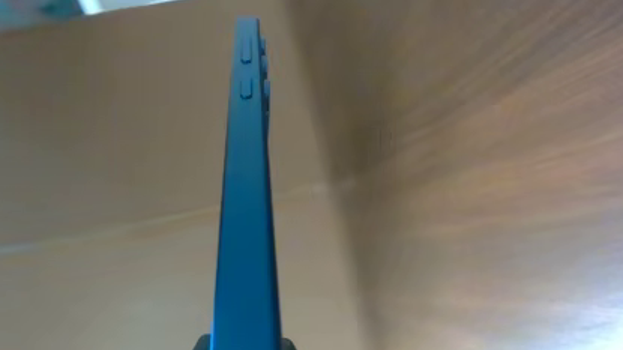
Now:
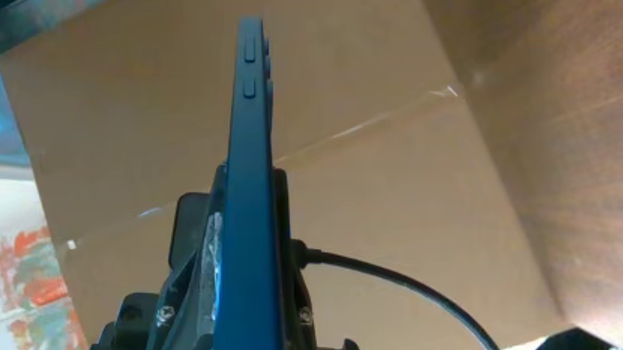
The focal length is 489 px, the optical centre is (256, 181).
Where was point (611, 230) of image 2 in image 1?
[428, 332]
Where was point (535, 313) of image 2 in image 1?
out of view
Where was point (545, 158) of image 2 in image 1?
[389, 263]
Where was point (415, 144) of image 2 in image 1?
[288, 229]
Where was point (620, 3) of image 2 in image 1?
[452, 162]
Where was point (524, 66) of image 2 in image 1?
[384, 186]
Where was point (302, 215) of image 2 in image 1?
[175, 276]
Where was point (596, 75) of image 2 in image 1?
[432, 209]
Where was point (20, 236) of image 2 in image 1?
out of view
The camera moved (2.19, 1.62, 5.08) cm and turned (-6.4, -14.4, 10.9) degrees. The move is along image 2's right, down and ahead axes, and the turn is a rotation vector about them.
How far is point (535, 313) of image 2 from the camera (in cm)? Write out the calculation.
Same point in image 1: out of view, so can't triangulate
Estimated depth ≈ 73.3 cm
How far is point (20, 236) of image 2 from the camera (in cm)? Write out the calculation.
Same point in image 1: out of view, so can't triangulate
Estimated depth ≈ 291.5 cm
